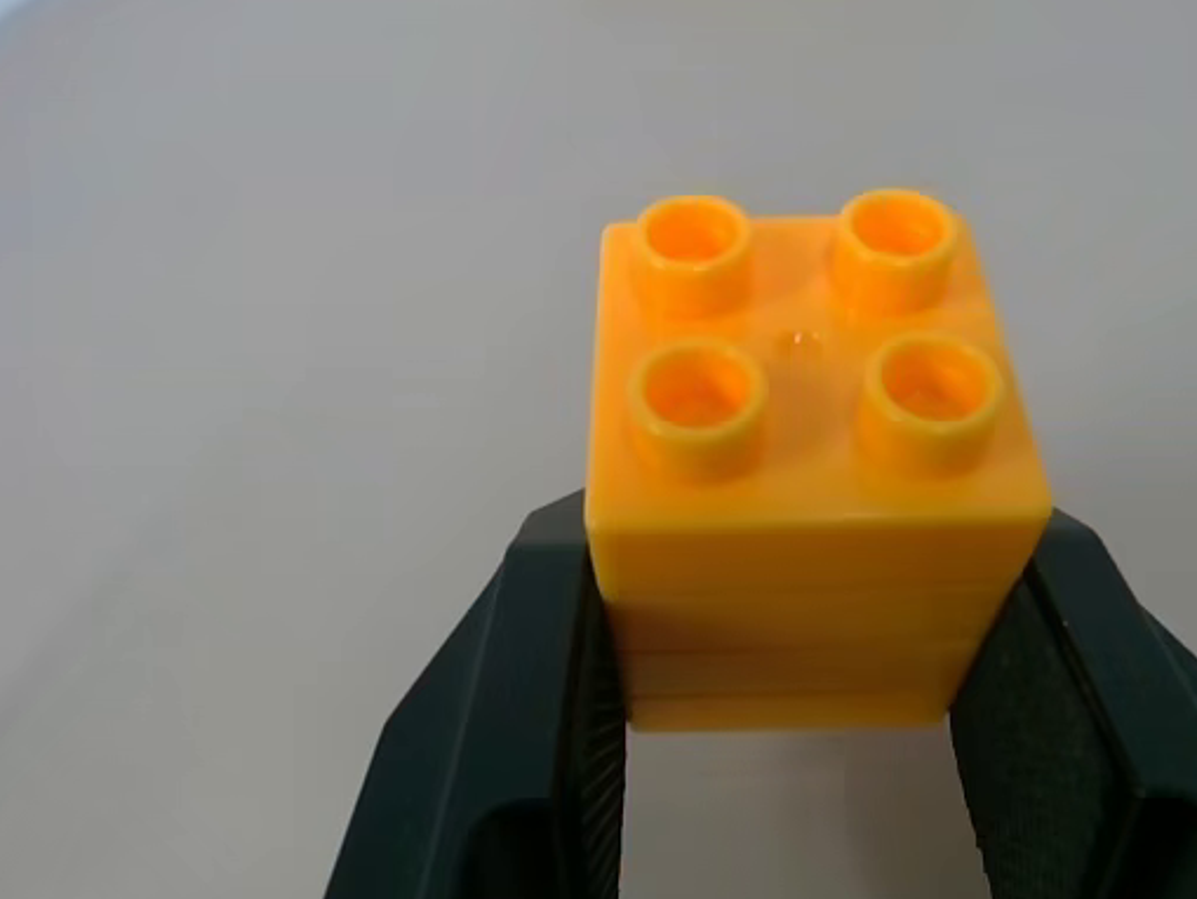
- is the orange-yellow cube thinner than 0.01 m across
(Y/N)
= N.
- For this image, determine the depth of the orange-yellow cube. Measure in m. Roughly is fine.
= 0.07
